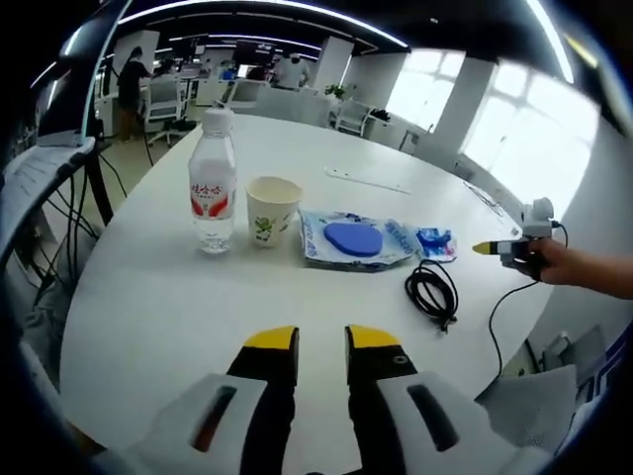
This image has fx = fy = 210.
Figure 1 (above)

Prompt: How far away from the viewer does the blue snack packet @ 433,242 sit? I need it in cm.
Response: About 39.9 cm

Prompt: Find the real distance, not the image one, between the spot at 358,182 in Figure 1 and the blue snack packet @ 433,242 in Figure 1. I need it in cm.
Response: About 26.6 cm

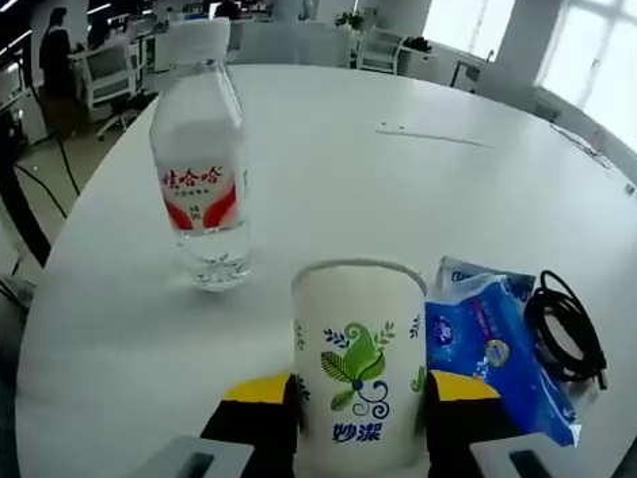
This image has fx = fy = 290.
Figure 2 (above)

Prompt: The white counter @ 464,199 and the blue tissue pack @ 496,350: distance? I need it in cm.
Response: About 23.2 cm

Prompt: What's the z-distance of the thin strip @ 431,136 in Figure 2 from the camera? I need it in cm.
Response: About 48.2 cm

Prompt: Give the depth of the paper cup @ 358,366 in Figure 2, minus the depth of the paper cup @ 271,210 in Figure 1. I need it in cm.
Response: -15.1 cm

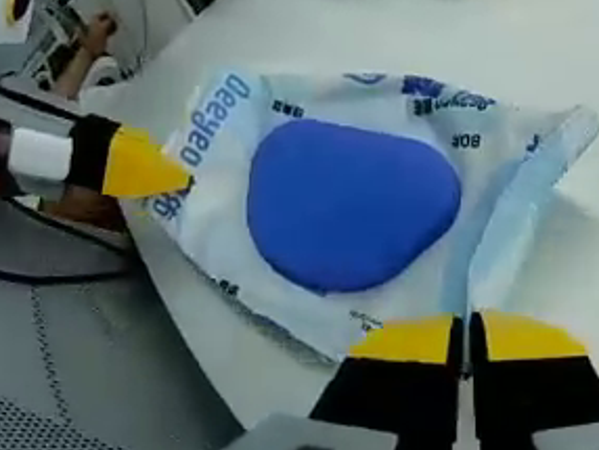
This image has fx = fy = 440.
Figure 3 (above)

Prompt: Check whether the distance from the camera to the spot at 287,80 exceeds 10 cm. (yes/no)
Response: Yes

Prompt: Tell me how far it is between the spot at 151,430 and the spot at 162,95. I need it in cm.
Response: About 29.9 cm

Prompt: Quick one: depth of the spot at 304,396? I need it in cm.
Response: About 19.0 cm

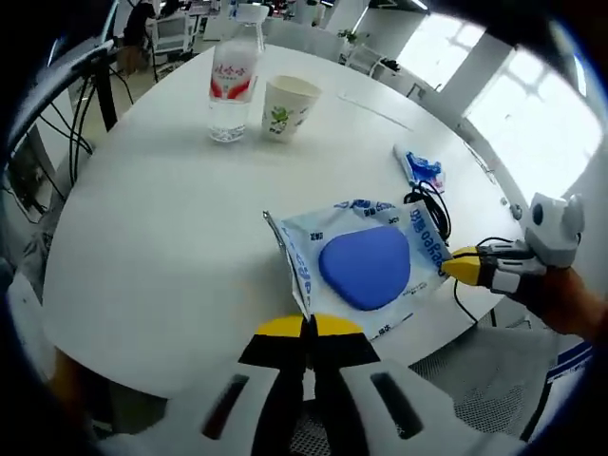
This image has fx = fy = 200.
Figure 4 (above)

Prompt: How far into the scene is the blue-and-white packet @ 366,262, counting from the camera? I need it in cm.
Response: About 17.3 cm

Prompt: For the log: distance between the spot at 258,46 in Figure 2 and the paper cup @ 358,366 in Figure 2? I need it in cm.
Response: About 112.2 cm

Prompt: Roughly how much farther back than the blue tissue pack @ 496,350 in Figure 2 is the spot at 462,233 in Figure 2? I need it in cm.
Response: About 13.0 cm

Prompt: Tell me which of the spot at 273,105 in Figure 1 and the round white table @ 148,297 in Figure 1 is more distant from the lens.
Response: The spot at 273,105 in Figure 1

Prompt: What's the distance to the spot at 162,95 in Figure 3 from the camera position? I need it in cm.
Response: About 40.7 cm

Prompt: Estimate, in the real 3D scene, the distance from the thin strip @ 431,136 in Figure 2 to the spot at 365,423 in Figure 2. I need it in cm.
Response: About 51.5 cm

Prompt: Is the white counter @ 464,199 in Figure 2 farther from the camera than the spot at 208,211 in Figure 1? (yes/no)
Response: Yes

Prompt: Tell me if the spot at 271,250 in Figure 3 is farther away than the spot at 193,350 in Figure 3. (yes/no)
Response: No

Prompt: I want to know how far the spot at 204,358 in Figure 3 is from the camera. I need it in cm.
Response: About 23.1 cm

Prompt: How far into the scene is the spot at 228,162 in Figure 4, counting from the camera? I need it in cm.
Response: About 21.2 cm

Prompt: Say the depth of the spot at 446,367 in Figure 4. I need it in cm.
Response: About 17.1 cm

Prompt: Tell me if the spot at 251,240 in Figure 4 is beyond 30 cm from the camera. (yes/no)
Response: No

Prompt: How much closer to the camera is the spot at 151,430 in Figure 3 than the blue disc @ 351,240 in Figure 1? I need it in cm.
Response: 11.0 cm

